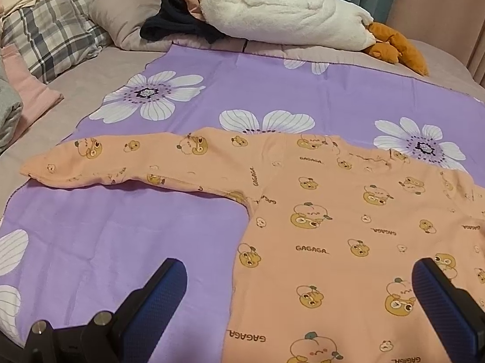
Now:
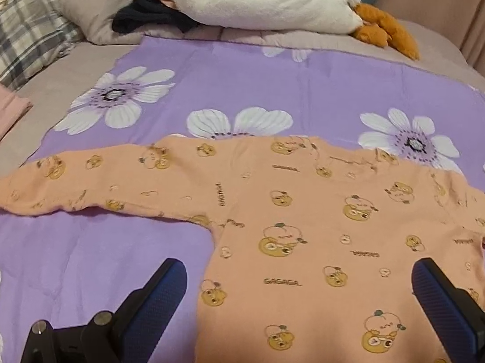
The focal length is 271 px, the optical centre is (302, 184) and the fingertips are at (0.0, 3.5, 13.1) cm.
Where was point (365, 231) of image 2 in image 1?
[383, 213]
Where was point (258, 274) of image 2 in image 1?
[290, 242]
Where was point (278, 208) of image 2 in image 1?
[306, 190]
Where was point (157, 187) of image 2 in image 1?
[195, 169]
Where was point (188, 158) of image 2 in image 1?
[223, 147]
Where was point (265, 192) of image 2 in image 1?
[294, 177]
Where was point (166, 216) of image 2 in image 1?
[205, 191]
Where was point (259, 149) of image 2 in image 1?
[286, 143]
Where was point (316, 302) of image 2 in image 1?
[342, 268]
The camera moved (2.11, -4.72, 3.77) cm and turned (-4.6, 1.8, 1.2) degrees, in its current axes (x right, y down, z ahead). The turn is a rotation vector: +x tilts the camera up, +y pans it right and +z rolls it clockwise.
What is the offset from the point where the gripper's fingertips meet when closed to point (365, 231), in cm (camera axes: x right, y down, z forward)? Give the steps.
In image 1: (383, 213)
Lens distortion: small
Corrected for the turn = (383, 213) rotated by (4.6, -1.8, -1.2) degrees = (374, 189)
Shift in y = 189 − 231 = -42 px
Pixels from centre = 189 − 184 = 5 px
Depth = (focal length × move down − pixels from centre × move ahead) ÷ shift = (271 × (-4.72) − 5 × 3.77) ÷ (-42) = (-1279.12 − 18.85) ÷ (-42) = -1297.97 ÷ (-42) = 30.9 cm
Right of the camera ≈ 7.4 cm
Down from the camera ≈ 5.5 cm
Offset = (right, down, depth) − fingertips = (7.4, 5.5, 30.9) − (0.0, 3.5, 13.1) = (7.4, 2.0, 17.8) cm
Would the fingertips close on that exact spot? no
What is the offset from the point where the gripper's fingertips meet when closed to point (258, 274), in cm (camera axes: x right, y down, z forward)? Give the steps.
In image 1: (290, 242)
Lens distortion: too large to triangulate
Depth ≈ 24.3 cm
Right of the camera ≈ -4.2 cm
Down from the camera ≈ 8.5 cm
Offset = (right, down, depth) − fingertips = (-4.2, 8.5, 24.3) − (0.0, 3.5, 13.1) = (-4.2, 5.0, 11.2) cm
Would the fingertips close on that exact spot? no
